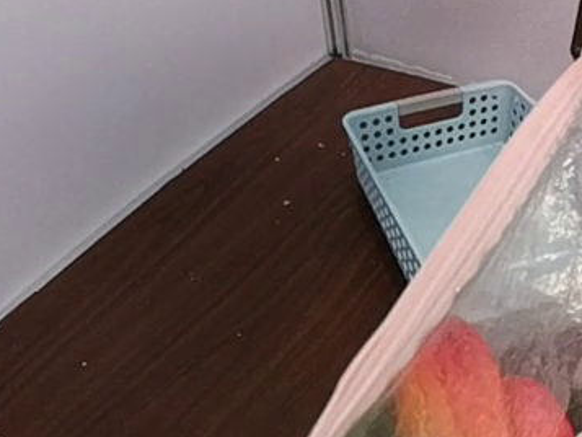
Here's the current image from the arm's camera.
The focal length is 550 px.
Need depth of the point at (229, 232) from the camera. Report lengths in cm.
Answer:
59.7 cm
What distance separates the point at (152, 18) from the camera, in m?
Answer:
0.618 m
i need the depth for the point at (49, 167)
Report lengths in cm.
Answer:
57.7 cm
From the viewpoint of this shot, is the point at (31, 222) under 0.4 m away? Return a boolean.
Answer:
False
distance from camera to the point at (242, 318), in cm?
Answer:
50.4 cm
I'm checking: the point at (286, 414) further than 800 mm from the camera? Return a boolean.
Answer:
False
